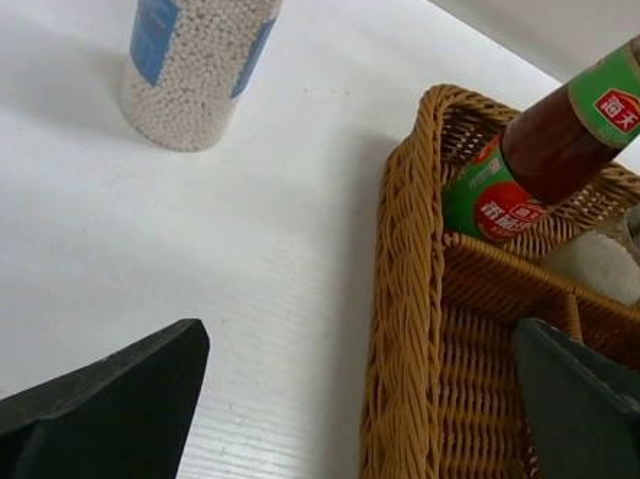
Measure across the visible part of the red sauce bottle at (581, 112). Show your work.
True size ≈ 4.3 cm
Edges: (561, 85), (614, 156)
Apparent size = √((614 − 561)² + (156 − 85)²) = 89 px
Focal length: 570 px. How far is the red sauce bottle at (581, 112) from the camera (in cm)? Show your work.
Depth = focal length × true size ÷ apparent size = 570 × 4.3 ÷ 89 = 27.5 cm
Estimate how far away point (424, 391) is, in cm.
23.8
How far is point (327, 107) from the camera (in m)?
0.382
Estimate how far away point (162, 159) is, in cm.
30.0
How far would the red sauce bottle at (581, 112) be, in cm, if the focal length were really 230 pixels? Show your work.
Depth = focal length × true size ÷ apparent size = 230 × 4.3 ÷ 89 = 11.1 cm
